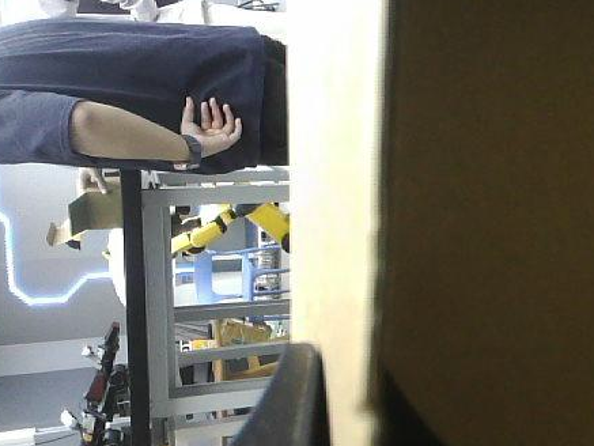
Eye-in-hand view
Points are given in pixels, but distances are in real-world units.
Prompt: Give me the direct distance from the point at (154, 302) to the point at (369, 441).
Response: approx. 1.77 m

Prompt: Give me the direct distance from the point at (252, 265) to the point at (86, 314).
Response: approx. 1.89 m

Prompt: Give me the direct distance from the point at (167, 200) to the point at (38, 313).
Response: approx. 4.36 m

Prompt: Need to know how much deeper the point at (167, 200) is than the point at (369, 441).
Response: approx. 1.65 m

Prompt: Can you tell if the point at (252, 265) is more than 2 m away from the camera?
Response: yes

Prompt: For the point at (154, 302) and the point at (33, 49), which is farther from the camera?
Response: the point at (154, 302)

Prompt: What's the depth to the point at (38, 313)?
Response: approx. 5.64 m

